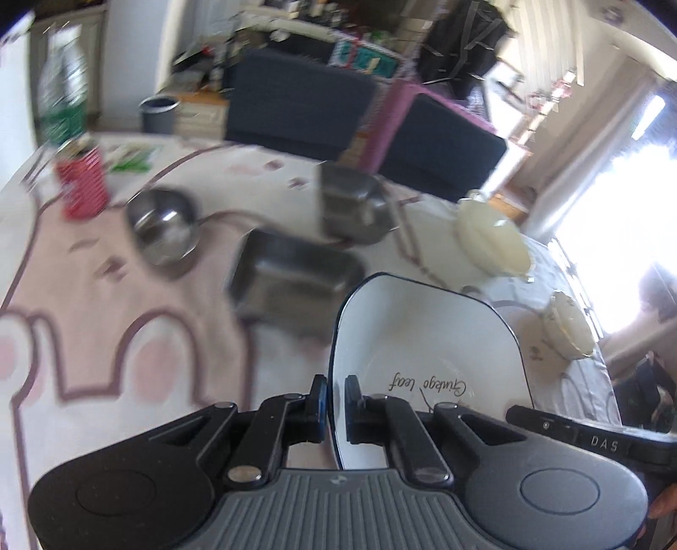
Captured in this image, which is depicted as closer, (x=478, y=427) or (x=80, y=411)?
(x=478, y=427)

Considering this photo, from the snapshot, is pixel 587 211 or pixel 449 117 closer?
pixel 449 117

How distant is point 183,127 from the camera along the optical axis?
63.60 inches

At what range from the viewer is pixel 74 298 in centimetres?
23.7

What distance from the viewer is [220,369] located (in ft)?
0.869

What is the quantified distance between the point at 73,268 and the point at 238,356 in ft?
0.703

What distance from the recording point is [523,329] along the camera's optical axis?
463 millimetres

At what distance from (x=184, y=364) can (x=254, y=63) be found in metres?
0.741

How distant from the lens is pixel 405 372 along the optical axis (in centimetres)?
19.4

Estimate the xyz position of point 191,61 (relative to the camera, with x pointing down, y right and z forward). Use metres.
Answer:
(-1.677, -0.990, 1.467)

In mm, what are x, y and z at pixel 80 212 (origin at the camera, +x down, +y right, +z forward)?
(-117, -311, 273)

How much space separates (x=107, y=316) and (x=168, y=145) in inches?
12.49

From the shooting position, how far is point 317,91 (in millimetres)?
694

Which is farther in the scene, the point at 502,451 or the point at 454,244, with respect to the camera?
the point at 454,244

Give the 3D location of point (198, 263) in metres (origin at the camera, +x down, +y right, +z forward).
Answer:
(-0.050, -0.150, 0.314)

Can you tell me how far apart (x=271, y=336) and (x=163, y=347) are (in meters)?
0.106

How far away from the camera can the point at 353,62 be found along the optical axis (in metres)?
1.419

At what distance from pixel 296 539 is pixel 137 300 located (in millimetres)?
297

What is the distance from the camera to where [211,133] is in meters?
1.687

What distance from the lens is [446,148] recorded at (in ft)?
2.976

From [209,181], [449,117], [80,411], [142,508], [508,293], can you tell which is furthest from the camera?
[449,117]

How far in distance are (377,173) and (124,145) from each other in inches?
33.61

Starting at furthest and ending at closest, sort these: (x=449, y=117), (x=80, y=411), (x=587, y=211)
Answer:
(x=587, y=211)
(x=449, y=117)
(x=80, y=411)
